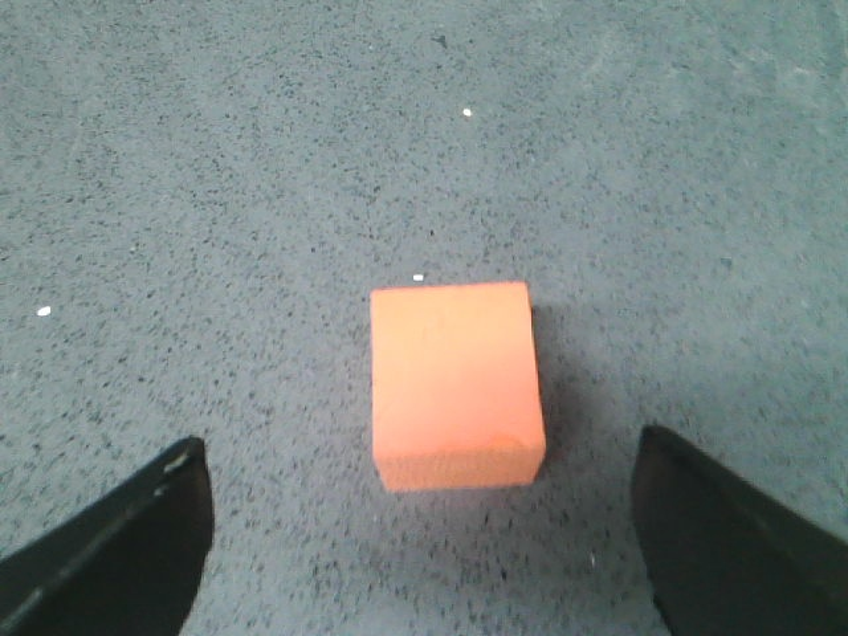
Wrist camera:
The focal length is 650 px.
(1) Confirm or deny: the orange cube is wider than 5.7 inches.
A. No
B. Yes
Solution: A
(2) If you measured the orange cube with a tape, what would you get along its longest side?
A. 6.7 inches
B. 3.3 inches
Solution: B
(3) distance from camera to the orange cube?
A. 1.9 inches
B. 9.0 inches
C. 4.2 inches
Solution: B
